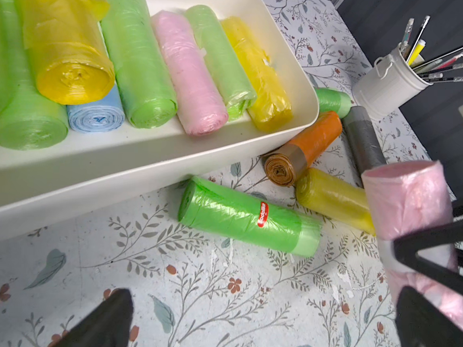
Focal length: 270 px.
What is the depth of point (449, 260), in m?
0.187
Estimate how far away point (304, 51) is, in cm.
53.0
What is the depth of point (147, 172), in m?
0.193
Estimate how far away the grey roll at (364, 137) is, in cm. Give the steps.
Real size ≈ 4.8 cm
Opposite edges: (348, 144), (375, 134)
Size in the image = √((375 - 348)² + (144 - 134)²) = 29 px
Distance from the camera = focal length × real size / size in the image = 270 × 4.8 / 29 = 44.7 cm
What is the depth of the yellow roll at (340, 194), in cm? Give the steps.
Real size ≈ 4.7 cm
Opposite edges: (330, 218), (346, 182)
Size in the image = √((346 - 330)² + (218 - 182)²) = 39 px
Distance from the camera = focal length × real size / size in the image = 270 × 4.7 / 39 = 32.5 cm
